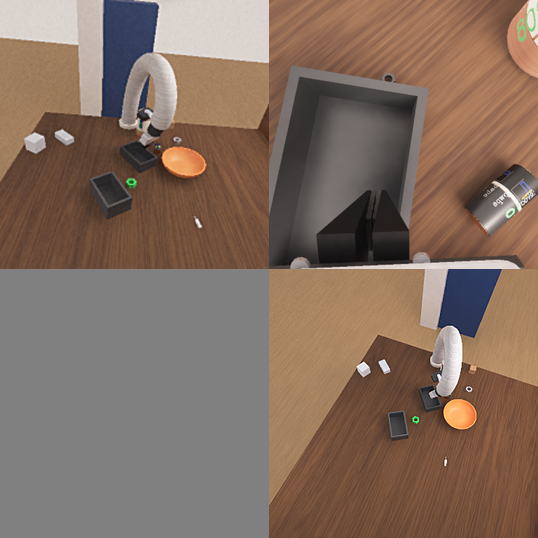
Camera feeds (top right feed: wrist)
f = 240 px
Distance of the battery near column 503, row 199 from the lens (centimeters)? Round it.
About 16 cm.
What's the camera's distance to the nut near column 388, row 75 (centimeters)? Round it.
About 19 cm.
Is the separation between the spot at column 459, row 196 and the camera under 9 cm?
No.
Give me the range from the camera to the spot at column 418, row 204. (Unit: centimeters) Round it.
About 18 cm.
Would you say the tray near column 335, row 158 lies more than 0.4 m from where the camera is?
No.
